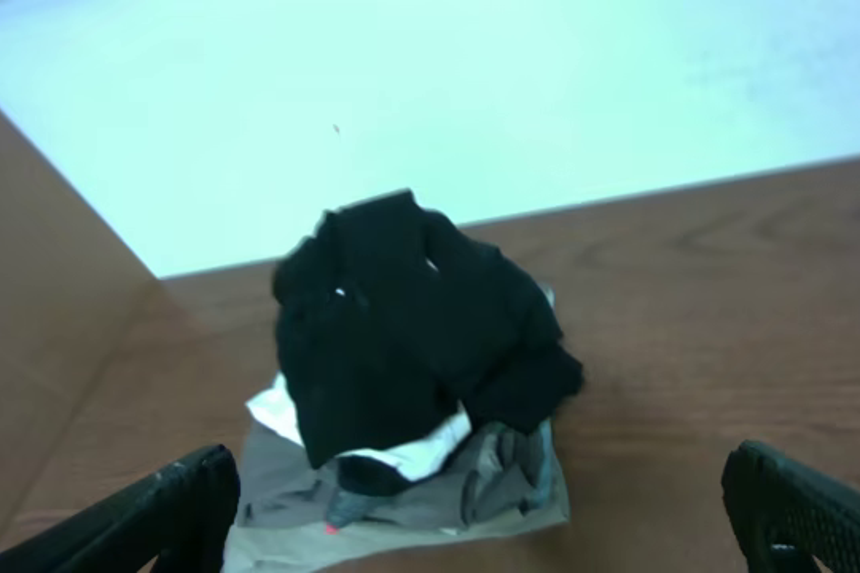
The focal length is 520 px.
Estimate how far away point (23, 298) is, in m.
0.567
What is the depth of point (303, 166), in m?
0.625
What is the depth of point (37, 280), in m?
0.584
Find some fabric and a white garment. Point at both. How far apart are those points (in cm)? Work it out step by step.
Fabric: pixel (413, 317), depth ≈ 37.7 cm
White garment: pixel (418, 459), depth ≈ 35.4 cm
Gap across the image ≈ 9.6 cm
Depth gap = 37.7 − 35.4 = 2.3 cm
Total distance = √(gap across the image² + depth gap²) = √(9.6² + 2.3²) = 9.9 cm
